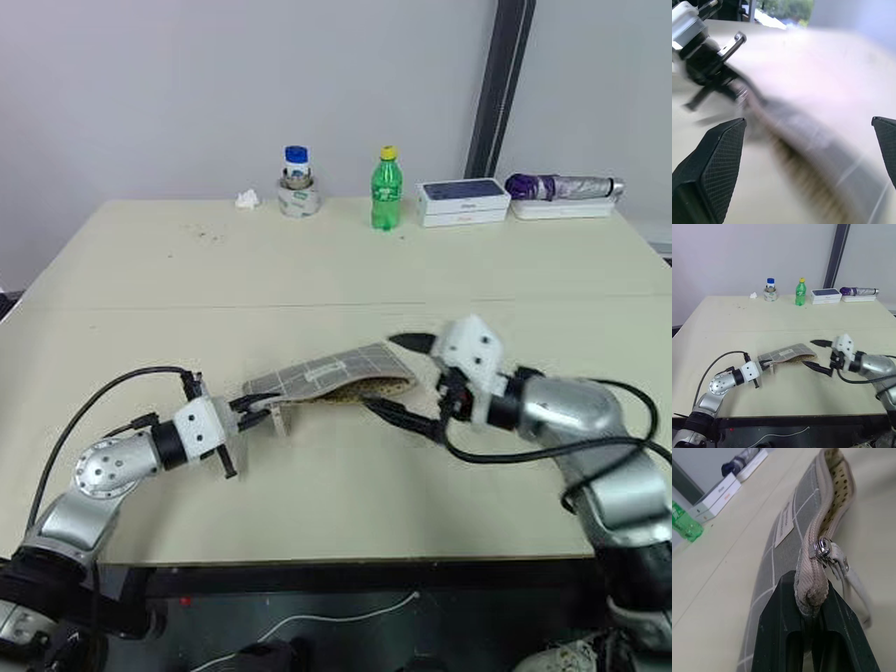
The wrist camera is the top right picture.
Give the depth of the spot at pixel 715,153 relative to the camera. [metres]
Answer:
0.066 m
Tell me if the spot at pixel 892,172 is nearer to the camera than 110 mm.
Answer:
Yep
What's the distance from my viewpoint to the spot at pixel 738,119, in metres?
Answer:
0.097 m
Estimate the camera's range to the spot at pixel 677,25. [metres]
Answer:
0.186 m
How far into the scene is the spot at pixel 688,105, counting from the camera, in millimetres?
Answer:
241 mm
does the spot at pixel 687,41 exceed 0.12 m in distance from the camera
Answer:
Yep
